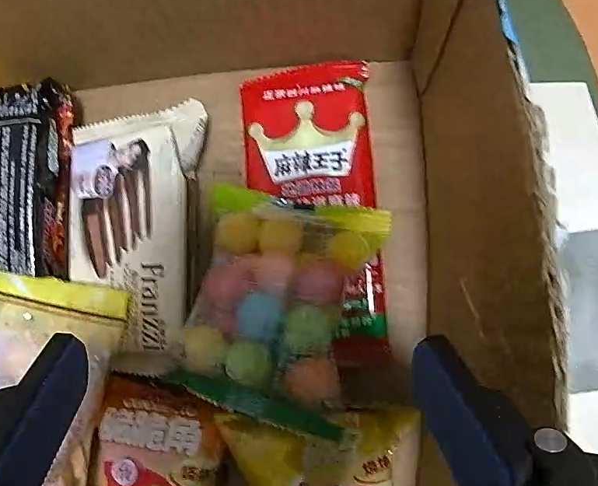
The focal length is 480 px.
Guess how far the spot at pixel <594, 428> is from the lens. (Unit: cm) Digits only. 18.0
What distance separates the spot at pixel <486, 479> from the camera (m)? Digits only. 0.074
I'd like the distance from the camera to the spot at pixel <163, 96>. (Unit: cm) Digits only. 22.3
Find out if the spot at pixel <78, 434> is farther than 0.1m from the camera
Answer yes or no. Yes.
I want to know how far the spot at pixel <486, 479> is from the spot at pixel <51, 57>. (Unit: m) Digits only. 0.230
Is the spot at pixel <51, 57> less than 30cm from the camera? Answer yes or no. Yes.
